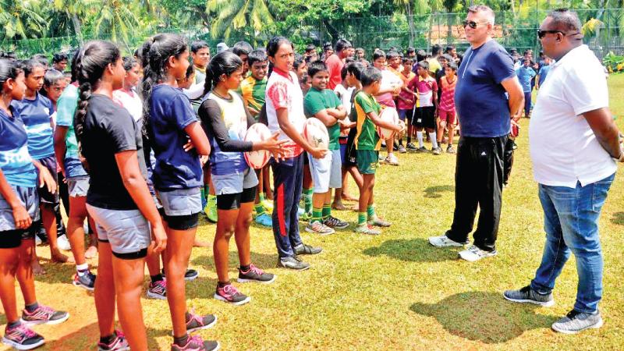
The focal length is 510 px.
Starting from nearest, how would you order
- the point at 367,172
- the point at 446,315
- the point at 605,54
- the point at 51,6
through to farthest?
the point at 446,315, the point at 367,172, the point at 605,54, the point at 51,6

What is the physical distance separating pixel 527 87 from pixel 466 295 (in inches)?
429

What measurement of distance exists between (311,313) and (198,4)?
128 feet

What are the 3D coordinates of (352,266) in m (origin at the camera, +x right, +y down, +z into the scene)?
(0.40, 0.91, 5.09)

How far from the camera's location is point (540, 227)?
6.06 meters

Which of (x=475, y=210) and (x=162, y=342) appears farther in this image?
(x=475, y=210)

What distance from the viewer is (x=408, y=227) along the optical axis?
623cm

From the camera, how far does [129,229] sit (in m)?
2.95

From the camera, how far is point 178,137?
334 cm

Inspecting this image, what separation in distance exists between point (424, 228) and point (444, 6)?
116 ft

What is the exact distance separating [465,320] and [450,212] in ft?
9.54

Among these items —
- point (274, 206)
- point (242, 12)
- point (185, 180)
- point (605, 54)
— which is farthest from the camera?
point (242, 12)

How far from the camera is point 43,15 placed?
4278cm

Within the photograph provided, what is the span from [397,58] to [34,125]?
705cm

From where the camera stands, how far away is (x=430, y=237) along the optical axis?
5781 mm

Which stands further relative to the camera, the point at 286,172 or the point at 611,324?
the point at 286,172

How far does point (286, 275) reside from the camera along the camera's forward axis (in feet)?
16.1

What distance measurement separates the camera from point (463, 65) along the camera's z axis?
5.01 meters

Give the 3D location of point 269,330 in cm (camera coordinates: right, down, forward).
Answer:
(-33, 119, 392)

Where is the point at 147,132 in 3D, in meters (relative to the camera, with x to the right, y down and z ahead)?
(-1.11, -0.29, 3.45)

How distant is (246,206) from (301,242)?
3.83ft

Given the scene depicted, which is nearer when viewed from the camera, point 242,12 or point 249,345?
point 249,345

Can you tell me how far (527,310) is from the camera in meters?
4.12
